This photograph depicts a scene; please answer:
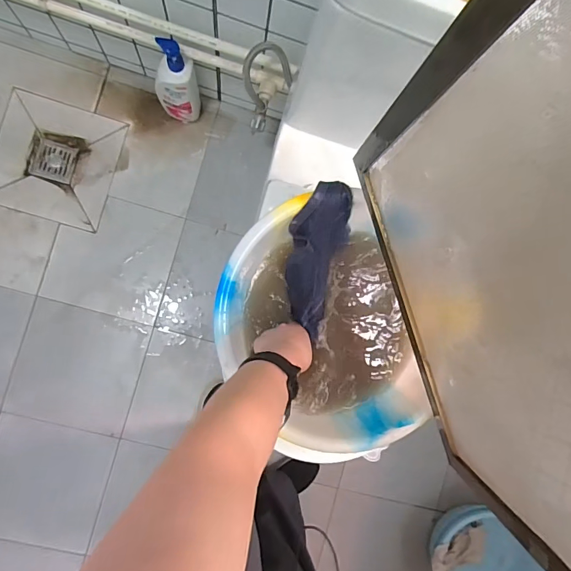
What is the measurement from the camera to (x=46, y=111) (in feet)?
3.364

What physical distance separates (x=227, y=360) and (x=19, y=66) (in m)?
1.001

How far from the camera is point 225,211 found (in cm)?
111.0

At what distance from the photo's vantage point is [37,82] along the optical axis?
1.037 m

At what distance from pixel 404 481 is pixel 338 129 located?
94.3 cm

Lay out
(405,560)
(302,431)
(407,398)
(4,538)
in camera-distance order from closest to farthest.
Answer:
(302,431), (407,398), (4,538), (405,560)

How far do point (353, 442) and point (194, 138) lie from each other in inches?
34.35

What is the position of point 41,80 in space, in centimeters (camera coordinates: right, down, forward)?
(-62.7, -52.7, 103.6)

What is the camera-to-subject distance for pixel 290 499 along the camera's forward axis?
102.2 centimetres

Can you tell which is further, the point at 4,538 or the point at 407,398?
the point at 4,538

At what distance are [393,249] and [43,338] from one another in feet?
2.948

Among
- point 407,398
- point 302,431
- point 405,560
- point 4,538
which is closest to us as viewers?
point 302,431

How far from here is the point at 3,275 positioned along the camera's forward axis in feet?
3.281

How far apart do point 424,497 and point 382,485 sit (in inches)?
4.77

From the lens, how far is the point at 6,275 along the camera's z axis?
1.002m

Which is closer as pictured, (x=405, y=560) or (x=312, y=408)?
(x=312, y=408)

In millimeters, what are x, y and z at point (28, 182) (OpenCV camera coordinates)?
(-644, -257, 1012)

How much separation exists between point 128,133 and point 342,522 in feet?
3.858

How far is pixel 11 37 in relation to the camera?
99.9cm

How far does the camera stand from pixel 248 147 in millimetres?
1124

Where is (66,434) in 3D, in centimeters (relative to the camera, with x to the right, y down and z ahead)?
(-54.3, 36.9, 100.3)

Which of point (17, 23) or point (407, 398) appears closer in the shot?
point (407, 398)

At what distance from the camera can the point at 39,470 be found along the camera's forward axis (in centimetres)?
98.0
